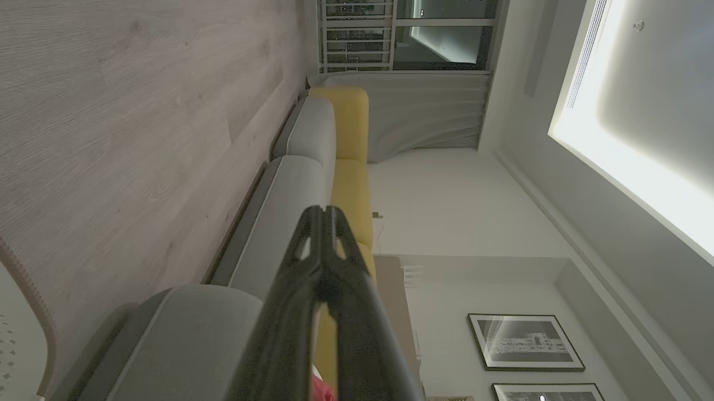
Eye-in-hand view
Tell me whether the spot at pixel (455, 323) is closer to the camera than the spot at pixel (583, 21). Answer yes or no.
Yes
ok so the spot at pixel (226, 246) and the spot at pixel (674, 212), which one is further away from the camera in this shot
The spot at pixel (674, 212)
What's the range from the camera to the spot at pixel (128, 274) (metres)? A rough figure will do.
0.7 meters
Tell me if the spot at pixel (349, 19) is farther away than the spot at pixel (18, 223). Answer yes or no.
Yes
How far are the spot at pixel (226, 246) and the spot at pixel (128, 274) from each other (metres)? A rough figure will do.
0.6 meters
